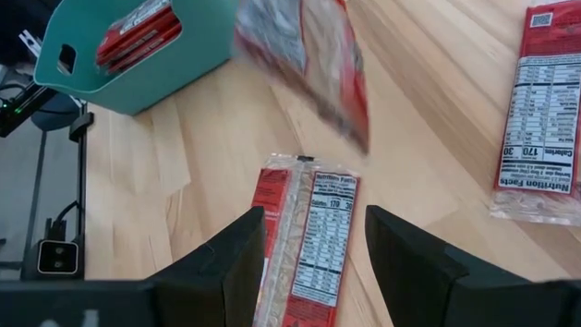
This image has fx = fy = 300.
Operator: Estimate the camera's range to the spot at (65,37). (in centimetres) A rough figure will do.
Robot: The spot at (65,37) has a depth from the camera of 45 cm.
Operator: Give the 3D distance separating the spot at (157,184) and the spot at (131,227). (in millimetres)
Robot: The distance separating the spot at (157,184) and the spot at (131,227) is roughly 63 mm.
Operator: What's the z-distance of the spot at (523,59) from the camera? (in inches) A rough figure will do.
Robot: The range from the camera to the spot at (523,59) is 9 in.
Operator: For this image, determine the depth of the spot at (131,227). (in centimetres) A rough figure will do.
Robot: The spot at (131,227) has a depth from the camera of 38 cm.
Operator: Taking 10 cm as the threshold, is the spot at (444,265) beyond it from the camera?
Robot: No
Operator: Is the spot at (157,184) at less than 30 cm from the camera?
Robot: No
